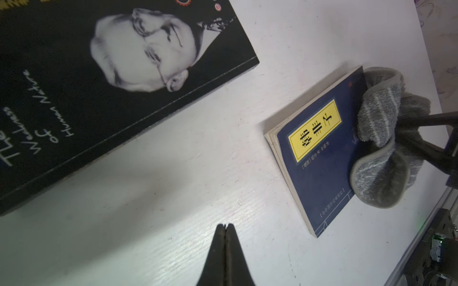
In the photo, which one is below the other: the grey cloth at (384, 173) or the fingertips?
the fingertips
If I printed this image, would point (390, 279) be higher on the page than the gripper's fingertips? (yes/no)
no
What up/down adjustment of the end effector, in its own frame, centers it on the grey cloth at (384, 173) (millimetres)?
down by 50 mm
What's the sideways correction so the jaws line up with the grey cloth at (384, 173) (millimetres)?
right by 220 mm
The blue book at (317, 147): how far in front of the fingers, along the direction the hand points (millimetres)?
~106 mm
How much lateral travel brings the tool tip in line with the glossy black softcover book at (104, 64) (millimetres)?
left by 83 mm
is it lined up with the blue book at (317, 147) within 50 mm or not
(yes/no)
no
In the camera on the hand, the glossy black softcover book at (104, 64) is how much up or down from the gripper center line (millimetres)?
up by 82 mm
